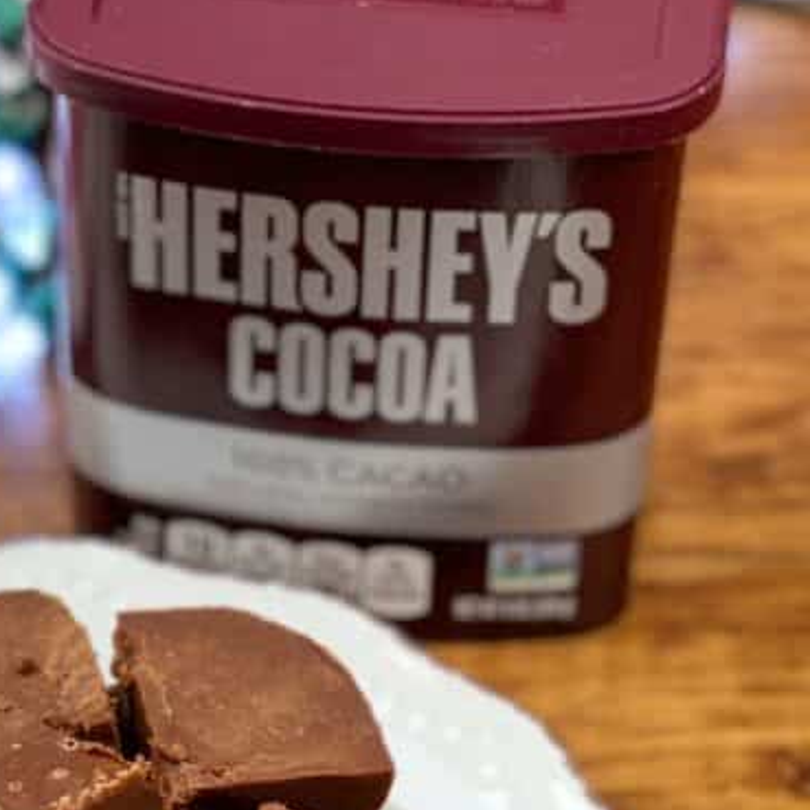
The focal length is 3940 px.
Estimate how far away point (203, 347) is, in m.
0.619
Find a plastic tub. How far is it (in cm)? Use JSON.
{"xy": [374, 194], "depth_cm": 59.1}
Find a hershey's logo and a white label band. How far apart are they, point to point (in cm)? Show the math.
Hershey's logo: at (356, 290), depth ≈ 60.4 cm
White label band: at (352, 475), depth ≈ 62.6 cm
Offset across the image ≈ 2.7 cm
Depth offset = 62.6 − 60.4 = 2.2 cm
Distance = √(offset across the image² + depth offset²) = √(2.7² + 2.2²) = 3.5 cm
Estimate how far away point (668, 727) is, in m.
0.633
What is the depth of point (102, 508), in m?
0.648
